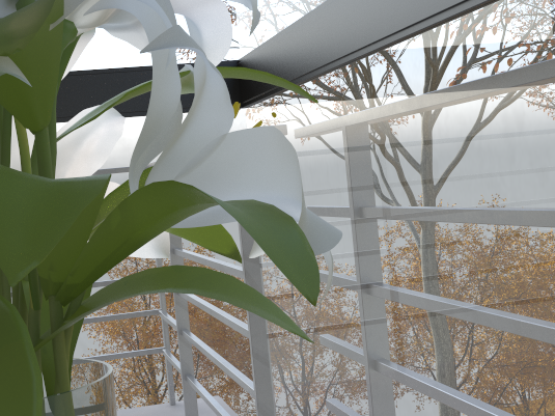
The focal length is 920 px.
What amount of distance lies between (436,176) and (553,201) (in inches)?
14.4

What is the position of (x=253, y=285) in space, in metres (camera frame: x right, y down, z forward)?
(-0.18, 0.57, 6.79)

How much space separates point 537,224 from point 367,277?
1061 mm

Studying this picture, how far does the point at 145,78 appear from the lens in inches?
67.9

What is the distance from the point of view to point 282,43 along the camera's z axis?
146 cm

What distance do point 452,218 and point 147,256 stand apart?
420 cm

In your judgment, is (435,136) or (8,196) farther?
(435,136)

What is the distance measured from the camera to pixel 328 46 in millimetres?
1255

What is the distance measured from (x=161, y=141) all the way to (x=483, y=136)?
2.42 meters

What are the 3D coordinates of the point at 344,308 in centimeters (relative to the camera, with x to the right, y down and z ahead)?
(24, 36, 334)

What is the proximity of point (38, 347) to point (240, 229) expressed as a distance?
6.24 metres

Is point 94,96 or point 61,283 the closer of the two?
point 61,283

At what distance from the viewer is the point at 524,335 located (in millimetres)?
4534

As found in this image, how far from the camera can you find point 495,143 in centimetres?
285

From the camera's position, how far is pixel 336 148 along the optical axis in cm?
325

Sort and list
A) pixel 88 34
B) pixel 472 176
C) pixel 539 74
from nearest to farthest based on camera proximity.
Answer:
pixel 88 34 < pixel 472 176 < pixel 539 74

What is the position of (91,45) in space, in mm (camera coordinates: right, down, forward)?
(-867, -761, 4237)

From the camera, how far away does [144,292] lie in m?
0.51

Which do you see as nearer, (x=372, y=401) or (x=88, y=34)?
(x=88, y=34)

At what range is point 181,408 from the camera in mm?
7660

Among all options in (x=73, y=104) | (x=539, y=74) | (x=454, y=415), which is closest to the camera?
(x=73, y=104)

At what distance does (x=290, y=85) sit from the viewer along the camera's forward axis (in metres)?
0.65

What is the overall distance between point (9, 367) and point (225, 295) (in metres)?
0.16
